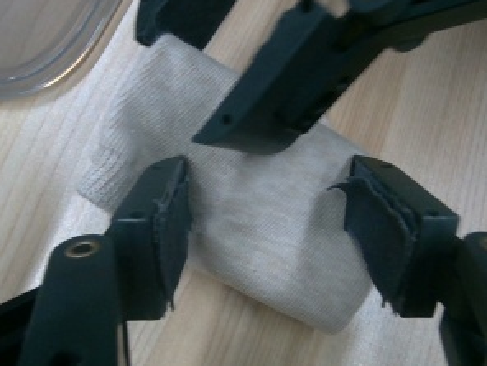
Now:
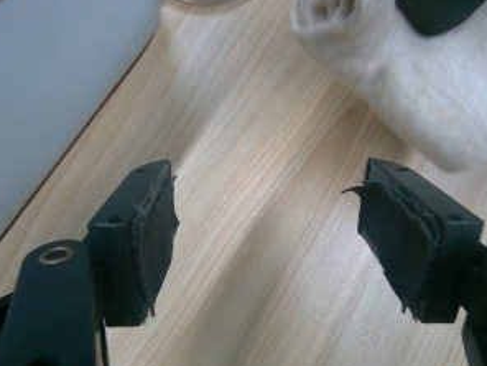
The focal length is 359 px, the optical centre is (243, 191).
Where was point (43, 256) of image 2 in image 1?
on the gripper
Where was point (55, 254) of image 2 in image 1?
on the gripper
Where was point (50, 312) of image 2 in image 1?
on the gripper
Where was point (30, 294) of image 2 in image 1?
on the gripper
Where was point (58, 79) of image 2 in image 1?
out of view
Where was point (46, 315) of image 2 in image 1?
on the gripper
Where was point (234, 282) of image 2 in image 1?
out of view
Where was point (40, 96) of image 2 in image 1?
out of view
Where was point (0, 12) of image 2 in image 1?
out of view
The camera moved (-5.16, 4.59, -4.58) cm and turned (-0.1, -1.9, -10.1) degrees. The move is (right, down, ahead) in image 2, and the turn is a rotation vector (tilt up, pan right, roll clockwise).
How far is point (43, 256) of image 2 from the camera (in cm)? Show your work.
Match in image 1: it moves with the camera, so can't triangulate
Estimated depth ≈ 6.7 cm
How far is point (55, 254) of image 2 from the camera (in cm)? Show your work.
Match in image 1: it moves with the camera, so can't triangulate
Estimated depth ≈ 6.8 cm
